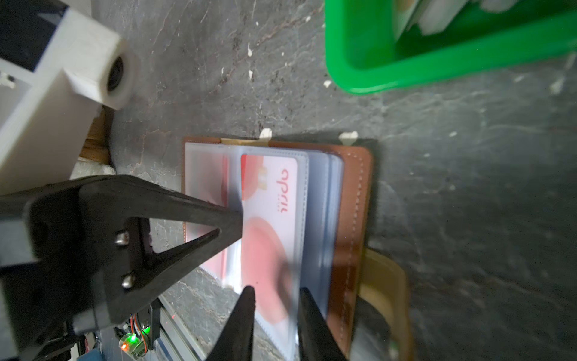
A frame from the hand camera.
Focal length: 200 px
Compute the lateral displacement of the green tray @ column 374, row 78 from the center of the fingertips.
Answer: right 2.4 centimeters
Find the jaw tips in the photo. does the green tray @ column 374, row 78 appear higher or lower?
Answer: higher
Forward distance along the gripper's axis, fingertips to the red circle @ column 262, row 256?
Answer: roughly 2.0 centimeters
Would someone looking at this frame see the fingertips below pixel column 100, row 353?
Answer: no
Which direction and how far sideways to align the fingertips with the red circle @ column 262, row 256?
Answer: left 0.6 centimeters
